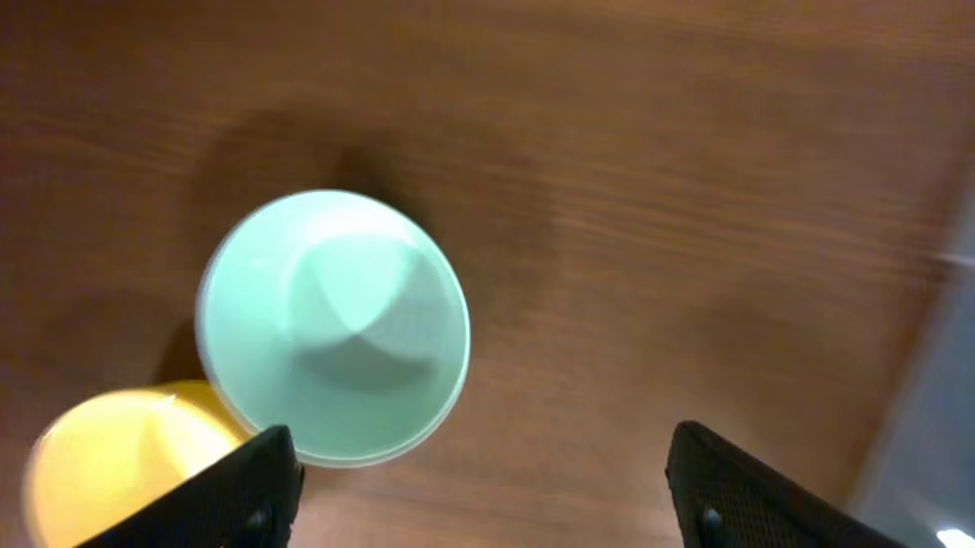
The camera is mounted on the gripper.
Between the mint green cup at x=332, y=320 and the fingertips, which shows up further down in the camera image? the fingertips
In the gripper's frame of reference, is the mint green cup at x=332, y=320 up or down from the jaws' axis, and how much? down by 6.2 centimetres
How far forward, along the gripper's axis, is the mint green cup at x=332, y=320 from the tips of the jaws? 15.0 centimetres
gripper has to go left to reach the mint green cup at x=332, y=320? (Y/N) Y
